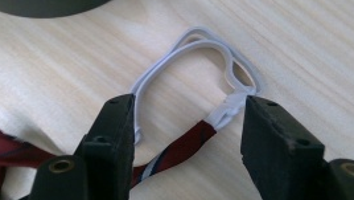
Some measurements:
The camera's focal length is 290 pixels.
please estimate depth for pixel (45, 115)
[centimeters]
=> 14.3
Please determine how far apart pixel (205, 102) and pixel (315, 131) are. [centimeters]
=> 5.7
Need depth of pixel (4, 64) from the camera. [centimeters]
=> 14.5
